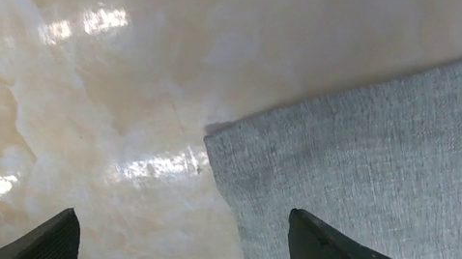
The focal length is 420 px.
In this image, the grey-green cloth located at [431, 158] sits on the gripper's right.
The grey-green cloth lies ahead of the gripper tips, along the gripper axis, by 2 centimetres.
